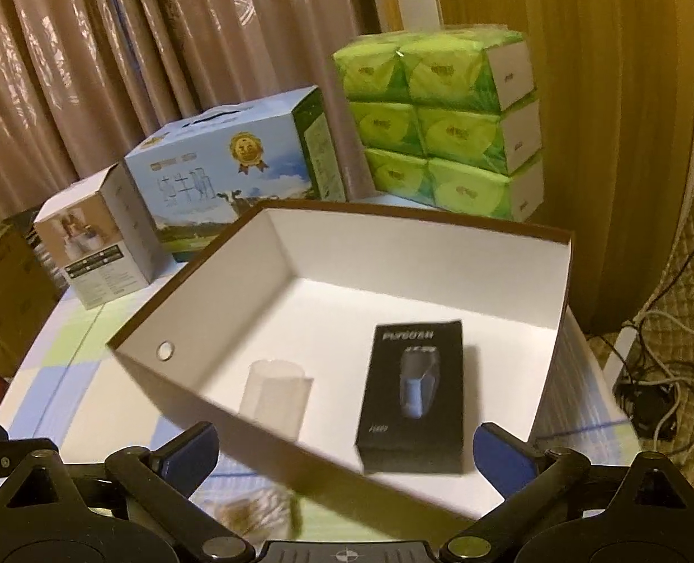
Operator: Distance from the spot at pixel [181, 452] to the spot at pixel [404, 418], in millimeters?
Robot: Around 221 mm.
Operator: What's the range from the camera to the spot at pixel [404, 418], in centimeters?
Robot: Around 29.3 cm.
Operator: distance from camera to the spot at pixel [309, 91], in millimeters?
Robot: Around 516 mm.
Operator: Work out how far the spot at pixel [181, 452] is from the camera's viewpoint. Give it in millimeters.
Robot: Around 98 mm.
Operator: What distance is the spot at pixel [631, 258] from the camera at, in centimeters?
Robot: Around 74.4 cm.
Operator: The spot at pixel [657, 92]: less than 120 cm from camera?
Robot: Yes.
